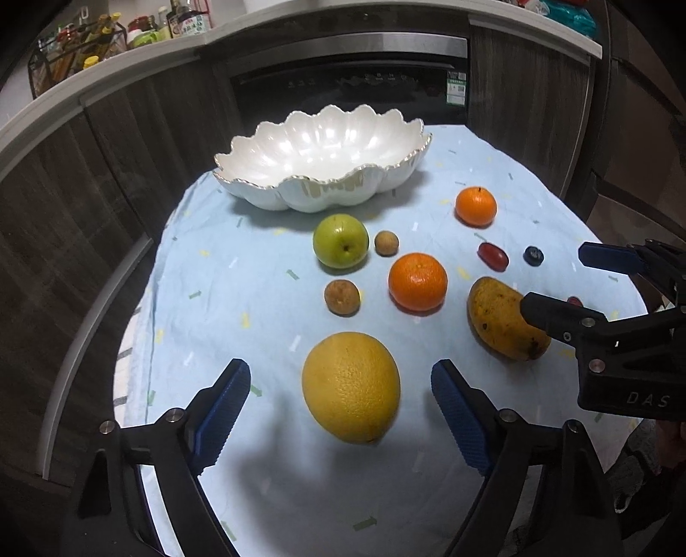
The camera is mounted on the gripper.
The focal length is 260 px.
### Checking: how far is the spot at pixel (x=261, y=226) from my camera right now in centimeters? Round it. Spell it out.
Twenty-nine centimetres.

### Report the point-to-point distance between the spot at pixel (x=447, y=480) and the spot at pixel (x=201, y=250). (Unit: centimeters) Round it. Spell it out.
Thirty-two centimetres.

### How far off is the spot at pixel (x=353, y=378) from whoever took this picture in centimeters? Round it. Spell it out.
Twelve centimetres.

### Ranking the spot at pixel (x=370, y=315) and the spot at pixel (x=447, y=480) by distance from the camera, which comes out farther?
The spot at pixel (x=370, y=315).

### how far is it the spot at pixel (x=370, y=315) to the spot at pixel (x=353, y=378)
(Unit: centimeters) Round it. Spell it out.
Nine centimetres.

